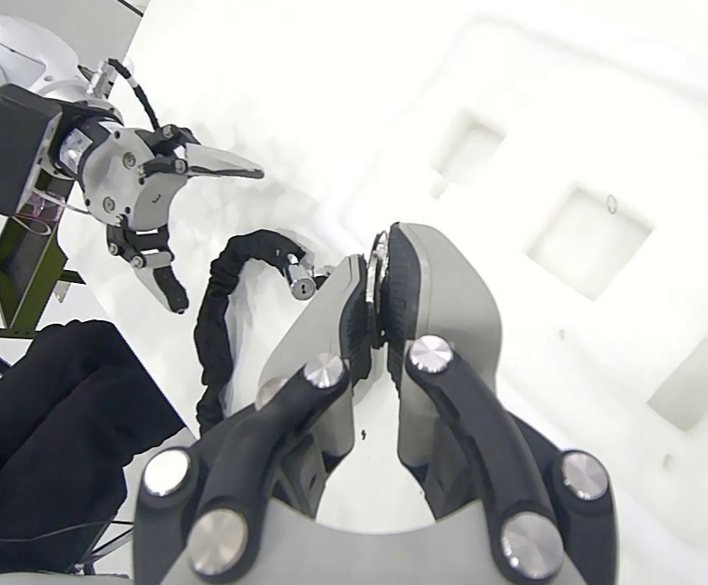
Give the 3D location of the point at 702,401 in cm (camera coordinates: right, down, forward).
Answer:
(17.6, 5.7, 19.3)

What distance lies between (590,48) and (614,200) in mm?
104

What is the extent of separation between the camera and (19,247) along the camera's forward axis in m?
1.11

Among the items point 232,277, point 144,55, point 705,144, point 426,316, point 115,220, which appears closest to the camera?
point 426,316

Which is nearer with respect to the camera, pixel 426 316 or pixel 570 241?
pixel 426 316

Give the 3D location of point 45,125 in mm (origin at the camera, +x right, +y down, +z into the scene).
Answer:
(-171, -91, 229)

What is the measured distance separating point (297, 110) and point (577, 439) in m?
0.36

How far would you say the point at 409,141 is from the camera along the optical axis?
31.5 cm

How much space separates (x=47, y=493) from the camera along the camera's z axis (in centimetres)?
70.6

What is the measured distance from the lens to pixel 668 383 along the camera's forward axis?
0.663 feet

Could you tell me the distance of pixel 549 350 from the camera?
9.36 inches

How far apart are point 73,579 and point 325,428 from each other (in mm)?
516

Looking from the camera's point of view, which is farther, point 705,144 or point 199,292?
point 199,292

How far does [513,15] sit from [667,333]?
240 mm

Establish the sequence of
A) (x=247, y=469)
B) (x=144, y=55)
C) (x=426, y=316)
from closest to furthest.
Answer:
(x=247, y=469)
(x=426, y=316)
(x=144, y=55)

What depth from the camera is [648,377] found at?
208 mm

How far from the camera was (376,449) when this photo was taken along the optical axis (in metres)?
0.31

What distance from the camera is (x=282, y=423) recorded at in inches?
3.11

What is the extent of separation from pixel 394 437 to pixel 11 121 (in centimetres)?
30.0

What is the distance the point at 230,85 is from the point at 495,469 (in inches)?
19.62

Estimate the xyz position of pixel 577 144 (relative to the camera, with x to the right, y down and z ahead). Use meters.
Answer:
(0.136, -0.090, 0.236)

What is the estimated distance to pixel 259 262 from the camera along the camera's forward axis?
402mm

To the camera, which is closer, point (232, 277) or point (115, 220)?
point (115, 220)
